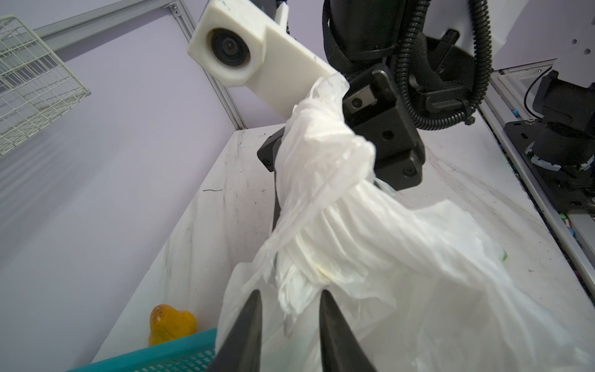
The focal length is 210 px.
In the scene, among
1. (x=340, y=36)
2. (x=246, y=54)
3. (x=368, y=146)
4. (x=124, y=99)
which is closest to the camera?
(x=368, y=146)

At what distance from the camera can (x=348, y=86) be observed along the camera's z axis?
0.410 feet

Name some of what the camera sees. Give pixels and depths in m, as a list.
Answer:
- yellow-orange fruit [172,323]: 0.309 m

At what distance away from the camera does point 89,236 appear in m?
0.396

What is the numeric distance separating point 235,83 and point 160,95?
1.795 ft

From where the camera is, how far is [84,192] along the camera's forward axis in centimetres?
39.1

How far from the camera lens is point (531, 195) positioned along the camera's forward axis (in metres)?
0.338

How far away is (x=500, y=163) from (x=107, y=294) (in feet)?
2.583

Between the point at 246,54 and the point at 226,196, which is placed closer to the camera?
the point at 246,54

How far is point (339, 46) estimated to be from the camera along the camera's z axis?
167mm

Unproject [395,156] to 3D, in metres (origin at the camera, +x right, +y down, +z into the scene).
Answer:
(0.062, -0.015, 0.126)

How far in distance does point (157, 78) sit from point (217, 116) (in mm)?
214

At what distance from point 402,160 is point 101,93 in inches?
22.19

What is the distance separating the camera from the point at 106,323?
413 millimetres

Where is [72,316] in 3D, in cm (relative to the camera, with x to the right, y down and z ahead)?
(-38.9, 22.1, 36.9)

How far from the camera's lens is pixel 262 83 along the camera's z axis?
131 mm

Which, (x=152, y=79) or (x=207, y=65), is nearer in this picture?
(x=207, y=65)

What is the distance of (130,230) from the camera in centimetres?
46.0
